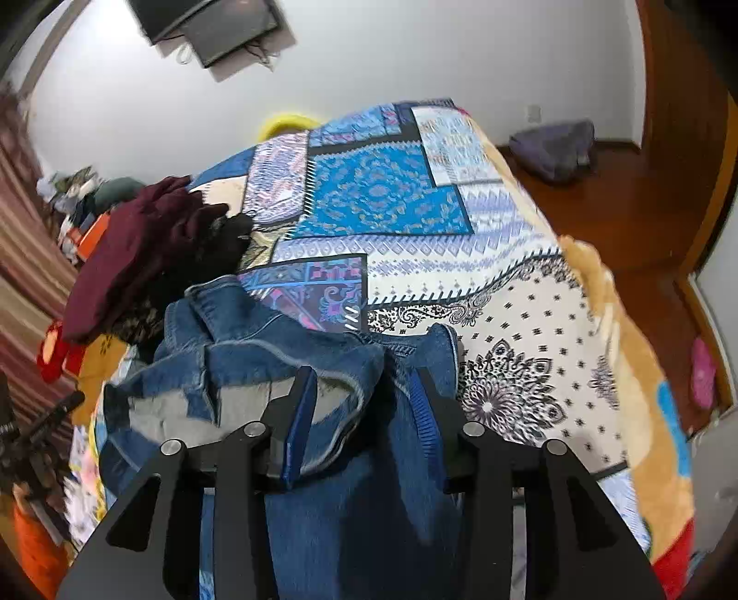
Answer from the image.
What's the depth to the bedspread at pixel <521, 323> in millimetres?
approx. 197 mm

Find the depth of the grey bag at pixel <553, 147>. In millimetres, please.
approx. 873 mm

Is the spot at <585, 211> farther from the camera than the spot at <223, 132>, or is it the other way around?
the spot at <223, 132>

